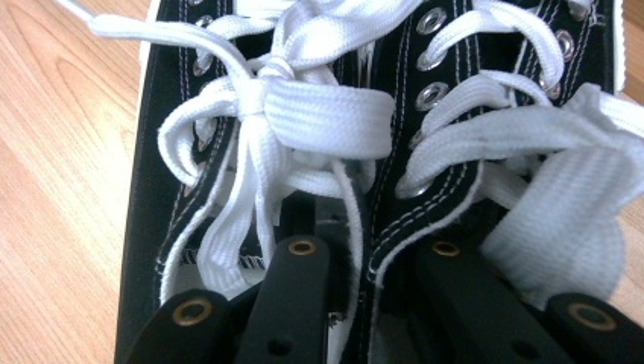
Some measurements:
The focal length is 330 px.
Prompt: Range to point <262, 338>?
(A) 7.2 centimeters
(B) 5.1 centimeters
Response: B

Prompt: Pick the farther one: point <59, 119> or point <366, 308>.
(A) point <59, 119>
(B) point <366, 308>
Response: A

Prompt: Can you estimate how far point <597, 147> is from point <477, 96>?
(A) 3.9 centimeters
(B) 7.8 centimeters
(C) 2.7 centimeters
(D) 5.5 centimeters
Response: C

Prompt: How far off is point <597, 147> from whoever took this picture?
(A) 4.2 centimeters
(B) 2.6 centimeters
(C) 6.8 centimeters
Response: C

